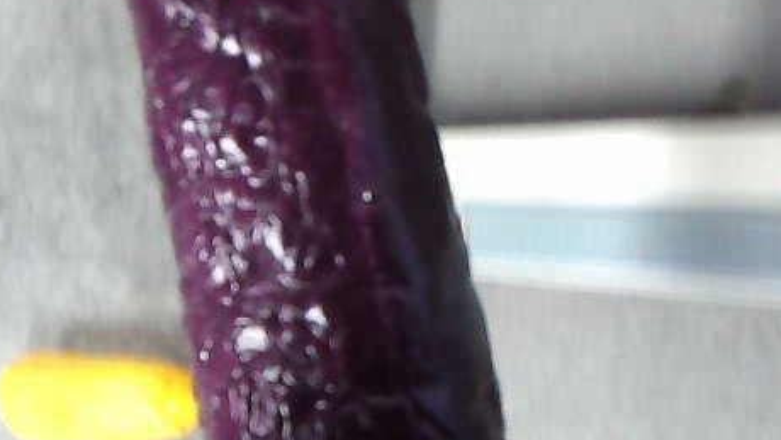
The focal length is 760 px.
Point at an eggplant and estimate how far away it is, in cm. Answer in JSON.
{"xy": [343, 364], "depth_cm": 9.7}
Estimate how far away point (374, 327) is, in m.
0.096
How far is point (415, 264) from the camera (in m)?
0.097
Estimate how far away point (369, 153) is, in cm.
9.4
